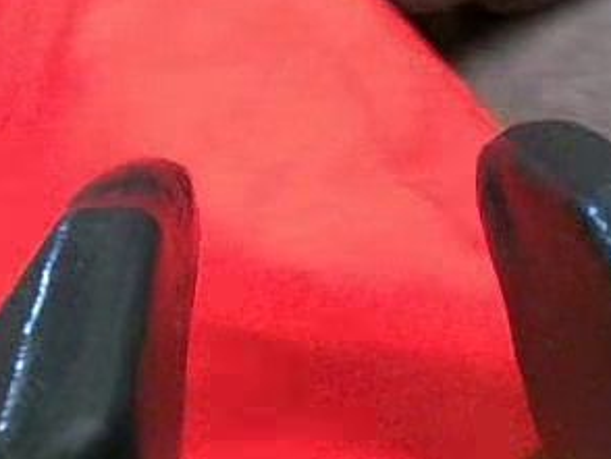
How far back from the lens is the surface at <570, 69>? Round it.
The surface at <570, 69> is at a depth of 8 inches.
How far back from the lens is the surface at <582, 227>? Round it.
The surface at <582, 227> is at a depth of 3 inches.
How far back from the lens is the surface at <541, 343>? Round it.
The surface at <541, 343> is at a depth of 3 inches.
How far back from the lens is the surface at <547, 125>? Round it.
The surface at <547, 125> is at a depth of 4 inches.
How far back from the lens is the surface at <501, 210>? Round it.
The surface at <501, 210> is at a depth of 4 inches.
